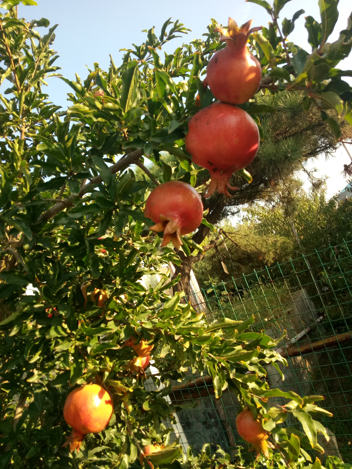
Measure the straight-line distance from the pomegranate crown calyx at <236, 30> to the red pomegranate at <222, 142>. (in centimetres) 13.0
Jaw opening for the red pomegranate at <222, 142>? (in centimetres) 7.9
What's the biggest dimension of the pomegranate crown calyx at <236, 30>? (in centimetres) 5.2
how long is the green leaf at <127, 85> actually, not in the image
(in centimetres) 6.5
